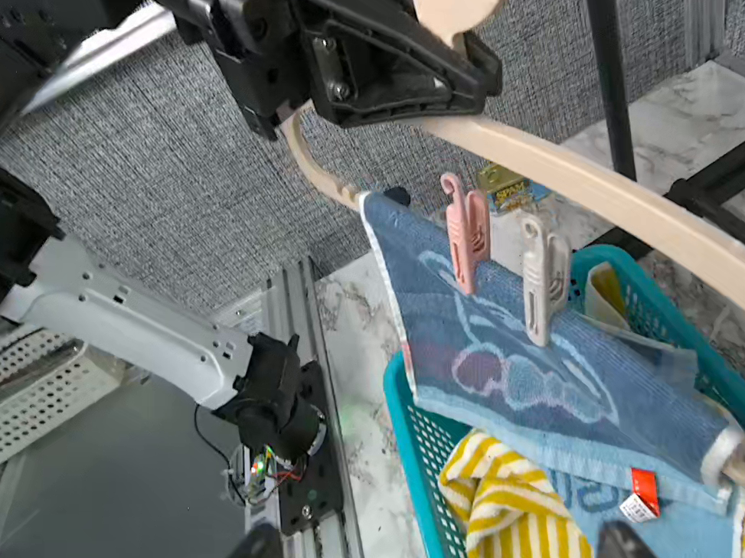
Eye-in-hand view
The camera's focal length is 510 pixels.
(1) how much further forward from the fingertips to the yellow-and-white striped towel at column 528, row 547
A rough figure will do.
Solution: Approx. 0.21 m
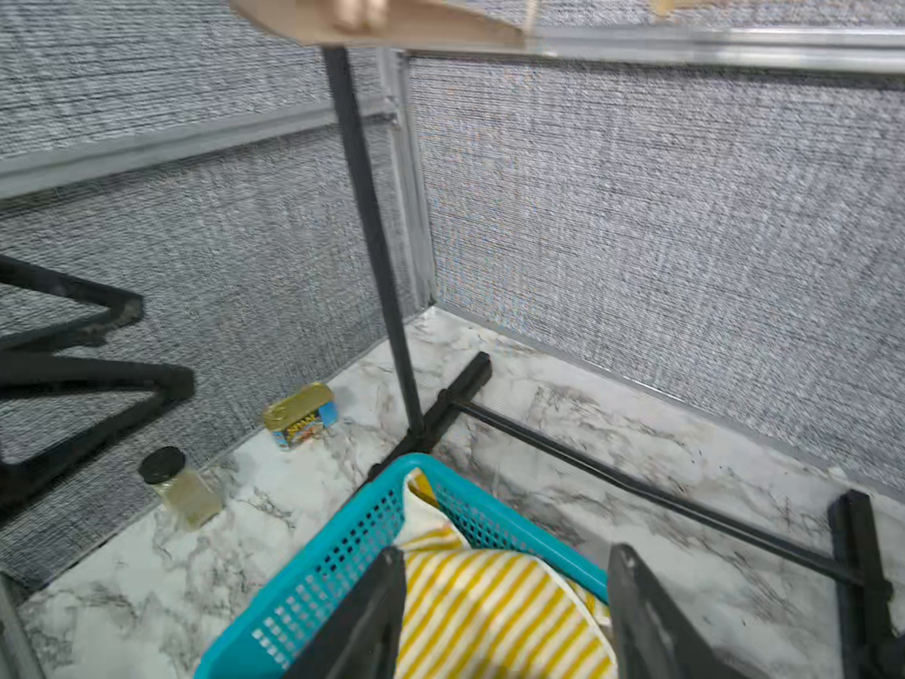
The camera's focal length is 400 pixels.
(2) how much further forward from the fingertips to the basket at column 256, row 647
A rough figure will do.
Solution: Approx. 0.14 m
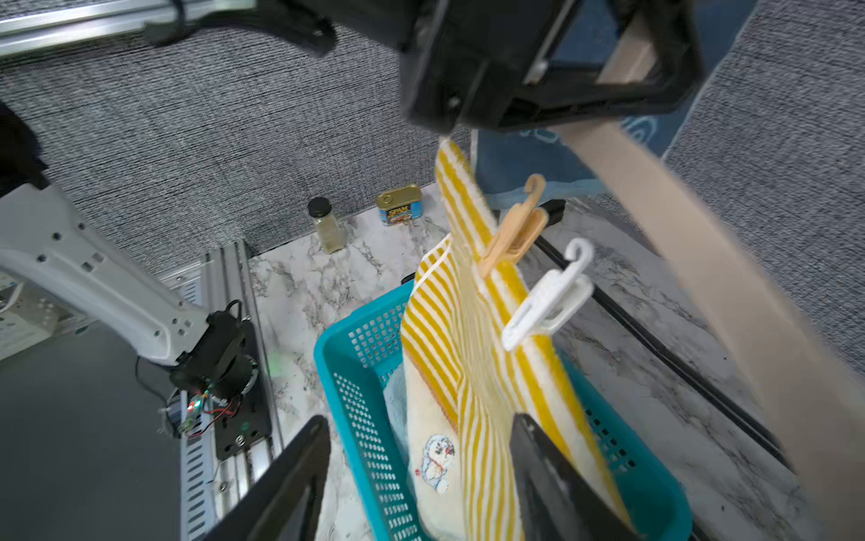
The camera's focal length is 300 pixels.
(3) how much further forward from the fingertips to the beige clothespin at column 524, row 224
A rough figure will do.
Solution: Approx. 0.12 m
